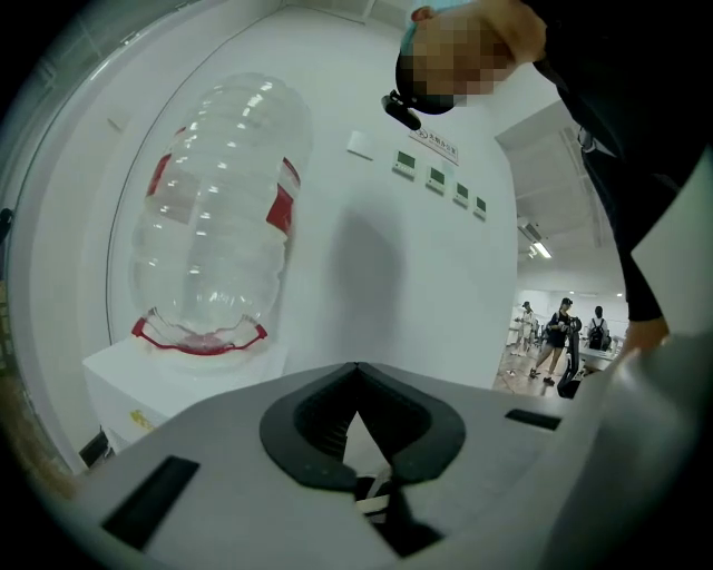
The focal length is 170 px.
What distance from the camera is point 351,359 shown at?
0.445m

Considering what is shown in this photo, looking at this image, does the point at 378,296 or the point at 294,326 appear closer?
the point at 294,326

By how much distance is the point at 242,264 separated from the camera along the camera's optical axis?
7.67 inches

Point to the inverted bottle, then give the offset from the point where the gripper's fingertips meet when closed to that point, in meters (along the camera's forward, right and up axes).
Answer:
(217, 212), offset (0.042, -0.167, 0.134)

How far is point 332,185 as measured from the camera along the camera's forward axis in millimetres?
428

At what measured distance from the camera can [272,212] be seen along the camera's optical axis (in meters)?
0.197

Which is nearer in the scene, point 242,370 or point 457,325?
point 242,370

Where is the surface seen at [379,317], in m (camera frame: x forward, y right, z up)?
(0.468, 0.064, -0.100)

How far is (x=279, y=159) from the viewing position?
0.188 m

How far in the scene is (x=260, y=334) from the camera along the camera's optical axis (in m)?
0.276

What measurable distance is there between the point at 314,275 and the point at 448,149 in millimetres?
763

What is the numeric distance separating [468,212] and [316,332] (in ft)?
2.328

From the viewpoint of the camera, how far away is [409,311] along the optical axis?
1.627 feet

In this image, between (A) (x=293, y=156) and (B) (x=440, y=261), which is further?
(B) (x=440, y=261)

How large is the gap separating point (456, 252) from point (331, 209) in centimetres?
45.4

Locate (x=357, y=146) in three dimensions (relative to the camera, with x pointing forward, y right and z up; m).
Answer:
(0.446, 0.002, 0.430)

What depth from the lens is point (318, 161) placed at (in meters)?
0.414

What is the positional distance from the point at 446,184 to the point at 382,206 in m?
0.314
